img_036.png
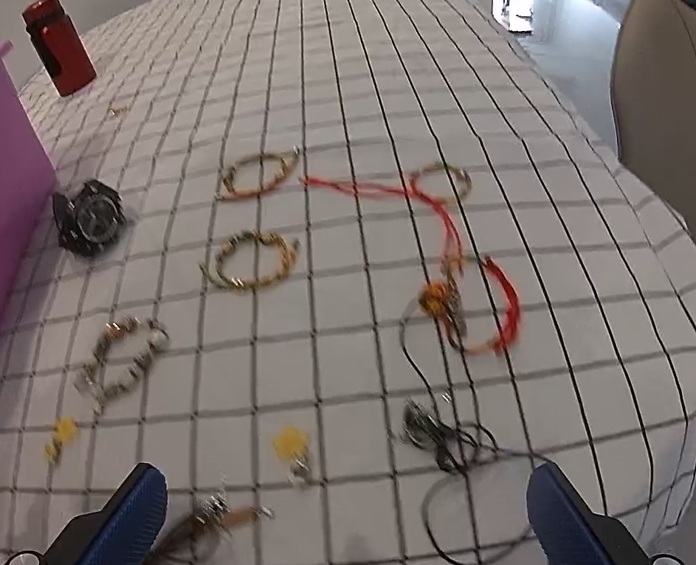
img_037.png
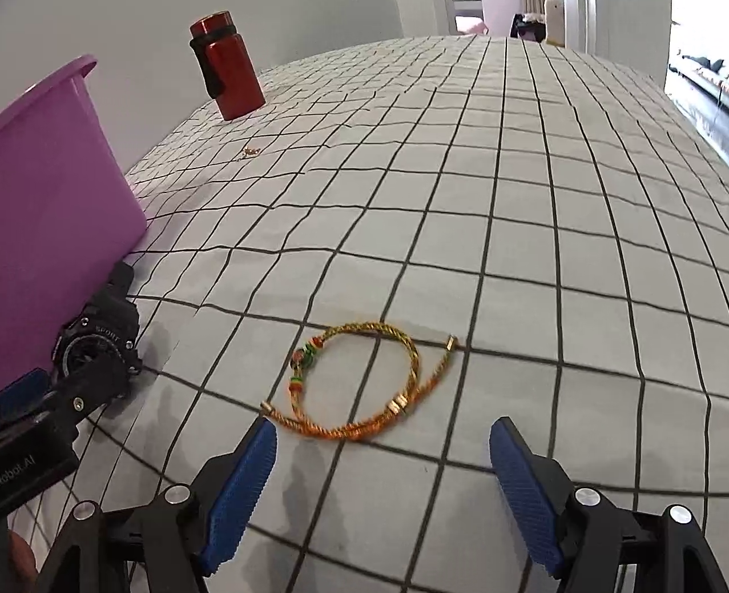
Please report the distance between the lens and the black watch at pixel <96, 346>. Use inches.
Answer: 5.7
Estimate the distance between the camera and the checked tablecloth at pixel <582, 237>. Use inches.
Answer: 6.7
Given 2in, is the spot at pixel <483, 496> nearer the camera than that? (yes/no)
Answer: No
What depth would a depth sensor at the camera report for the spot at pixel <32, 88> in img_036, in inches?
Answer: 27.9
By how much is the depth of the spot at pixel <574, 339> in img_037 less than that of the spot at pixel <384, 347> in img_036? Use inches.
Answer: 5.7
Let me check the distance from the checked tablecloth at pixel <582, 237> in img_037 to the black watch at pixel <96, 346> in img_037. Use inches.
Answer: 10.7
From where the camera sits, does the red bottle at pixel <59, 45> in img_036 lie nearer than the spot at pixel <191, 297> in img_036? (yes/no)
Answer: No
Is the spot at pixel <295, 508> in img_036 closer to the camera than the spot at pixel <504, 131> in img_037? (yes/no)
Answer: Yes
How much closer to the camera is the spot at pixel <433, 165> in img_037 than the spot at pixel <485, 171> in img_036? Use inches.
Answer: 4.9
